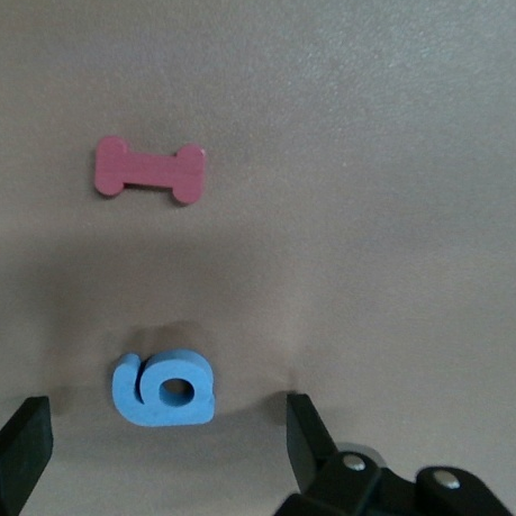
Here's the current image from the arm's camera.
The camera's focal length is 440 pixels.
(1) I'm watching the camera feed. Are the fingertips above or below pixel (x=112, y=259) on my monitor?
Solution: Below.
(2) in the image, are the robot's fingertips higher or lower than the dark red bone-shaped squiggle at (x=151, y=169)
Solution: Lower.
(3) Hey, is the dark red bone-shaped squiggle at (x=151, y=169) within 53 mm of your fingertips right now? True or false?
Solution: False.
